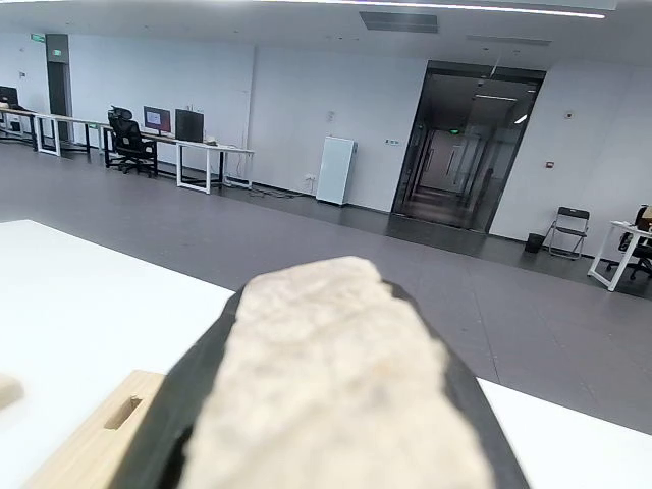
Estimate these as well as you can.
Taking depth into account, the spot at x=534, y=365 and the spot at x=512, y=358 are 4.3 inches apart.
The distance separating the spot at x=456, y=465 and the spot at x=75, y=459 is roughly 11.7 inches.
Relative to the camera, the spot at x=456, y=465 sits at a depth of 1.6 inches.
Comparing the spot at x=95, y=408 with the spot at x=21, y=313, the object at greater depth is the spot at x=21, y=313.
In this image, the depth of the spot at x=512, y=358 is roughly 67.9 inches.
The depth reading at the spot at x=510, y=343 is 73.6 inches.
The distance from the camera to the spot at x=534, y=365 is 66.8 inches.
